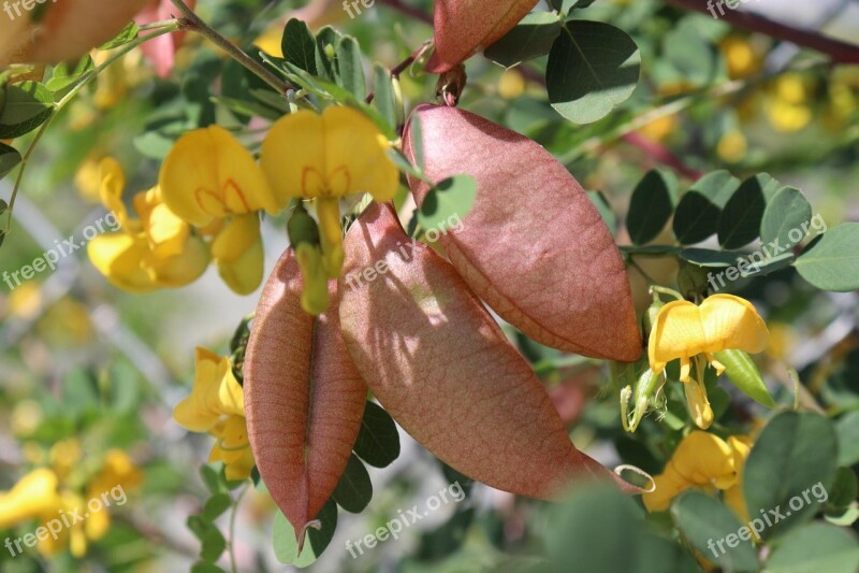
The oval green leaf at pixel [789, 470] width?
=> 0.6 inches
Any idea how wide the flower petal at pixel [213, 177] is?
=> 0.8 inches
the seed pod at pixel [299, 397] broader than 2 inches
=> No
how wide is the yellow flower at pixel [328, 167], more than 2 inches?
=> No
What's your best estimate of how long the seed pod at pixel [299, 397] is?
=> 2.1 inches
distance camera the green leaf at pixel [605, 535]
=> 6.9 inches
